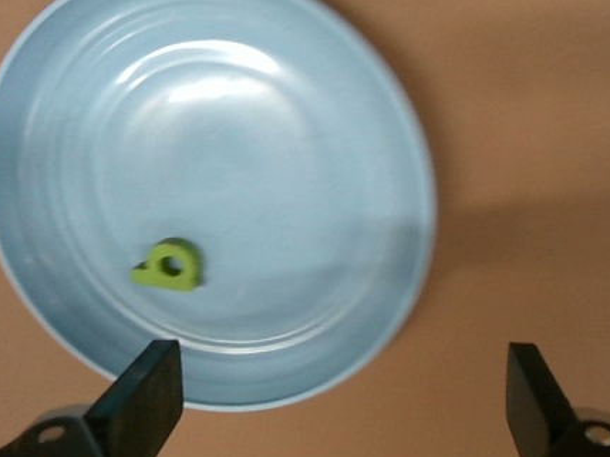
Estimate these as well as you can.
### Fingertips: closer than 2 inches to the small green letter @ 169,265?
no

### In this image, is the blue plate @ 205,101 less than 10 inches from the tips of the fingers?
yes

